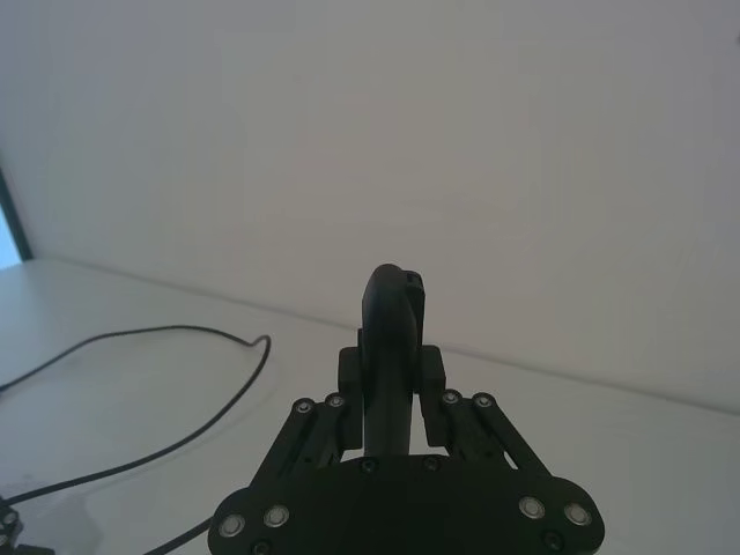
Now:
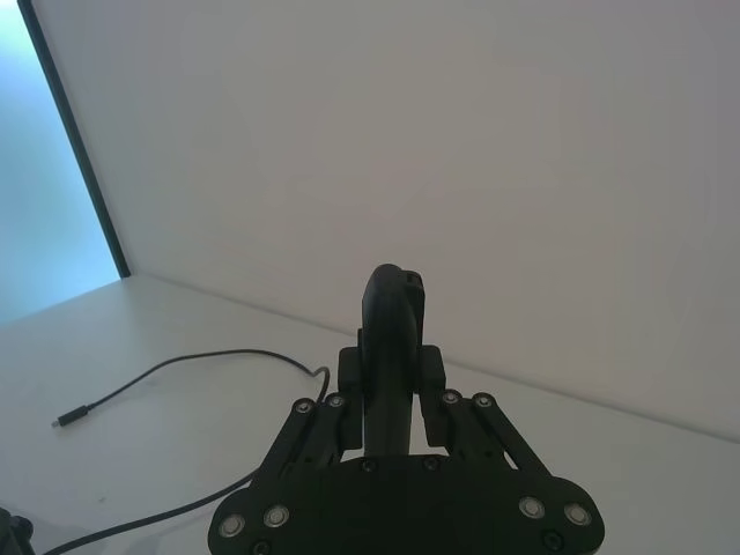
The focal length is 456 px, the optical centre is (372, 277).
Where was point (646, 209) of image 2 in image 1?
[558, 187]
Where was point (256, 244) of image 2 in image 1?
[185, 222]
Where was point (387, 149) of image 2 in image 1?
[328, 127]
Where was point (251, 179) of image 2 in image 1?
[182, 154]
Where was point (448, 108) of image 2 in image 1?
[387, 89]
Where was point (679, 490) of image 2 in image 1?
[582, 424]
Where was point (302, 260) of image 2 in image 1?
[235, 238]
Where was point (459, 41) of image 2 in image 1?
[399, 27]
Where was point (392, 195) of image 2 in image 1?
[331, 172]
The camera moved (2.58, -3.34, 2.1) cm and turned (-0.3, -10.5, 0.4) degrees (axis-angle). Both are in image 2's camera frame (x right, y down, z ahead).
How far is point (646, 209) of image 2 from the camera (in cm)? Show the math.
Same point in image 1: (558, 187)
Lens distortion: small
Without the rotation = (558, 187) rotated by (0.3, 10.5, -0.4) degrees = (664, 174)
Shift in y = 174 − 209 = -35 px
Pixels from centre = 174 − 277 = -103 px
Depth = (focal length × move down − pixels from centre × move ahead) / shift = (456 × (-3.34) − (-103) × 2.1) / (-35) = (-1523.04 − (-216.3)) / (-35) = -1306.74 / (-35) = 37.3 cm
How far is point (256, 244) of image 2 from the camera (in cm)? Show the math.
Same point in image 1: (185, 222)
Lens distortion: small
Without the rotation = (185, 222) rotated by (0.3, 10.5, -0.4) degrees = (276, 224)
Shift in x = 276 − 256 = 20 px
Pixels from centre = 276 − 372 = -96 px
Depth = (focal length × move right − pixels from centre × move ahead) / shift = (456 × 2.58 − (-96) × 2.1) / 20 = (1176.48 − (-201.6)) / 20 = 1378.08 / 20 = 68.9 cm
